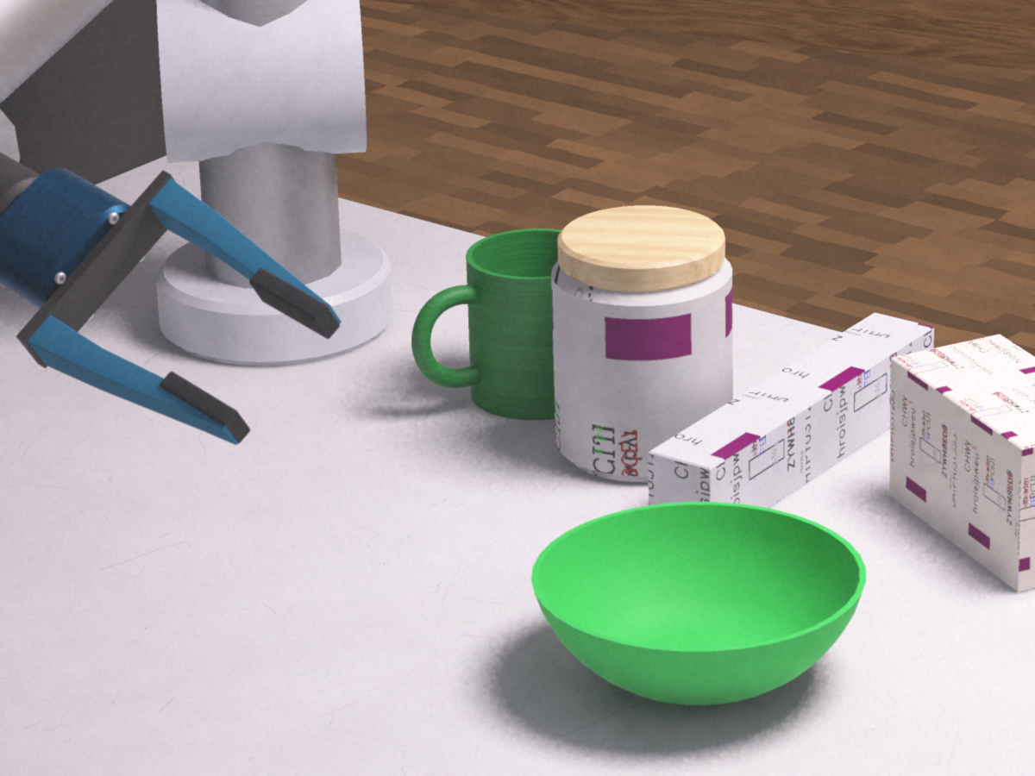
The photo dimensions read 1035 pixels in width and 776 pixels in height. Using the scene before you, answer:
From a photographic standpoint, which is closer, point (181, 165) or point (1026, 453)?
point (1026, 453)

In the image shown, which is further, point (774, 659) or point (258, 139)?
point (258, 139)

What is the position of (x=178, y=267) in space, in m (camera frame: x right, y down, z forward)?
(-0.185, -0.065, 2.072)

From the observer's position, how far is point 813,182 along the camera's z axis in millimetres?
4105

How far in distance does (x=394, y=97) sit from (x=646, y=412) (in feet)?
8.421

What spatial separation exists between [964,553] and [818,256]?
2.118 metres

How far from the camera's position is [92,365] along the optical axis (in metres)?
1.561

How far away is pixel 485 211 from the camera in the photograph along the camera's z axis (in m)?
4.052

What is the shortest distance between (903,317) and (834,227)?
0.255 metres

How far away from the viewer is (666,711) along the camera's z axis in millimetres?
1667

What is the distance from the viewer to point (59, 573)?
1.810 meters

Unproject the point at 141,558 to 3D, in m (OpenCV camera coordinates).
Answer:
(-0.180, 0.082, 1.823)

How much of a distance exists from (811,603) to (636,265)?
212 mm

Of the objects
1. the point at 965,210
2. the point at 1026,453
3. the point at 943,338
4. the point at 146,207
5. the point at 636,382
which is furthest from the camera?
the point at 965,210

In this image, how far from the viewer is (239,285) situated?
80.44 inches

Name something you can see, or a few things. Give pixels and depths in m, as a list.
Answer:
- mug (501,325): 1.941 m
- bowl (699,597): 1.741 m

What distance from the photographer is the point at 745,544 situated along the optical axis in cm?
174.4

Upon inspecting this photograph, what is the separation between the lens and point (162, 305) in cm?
205.8
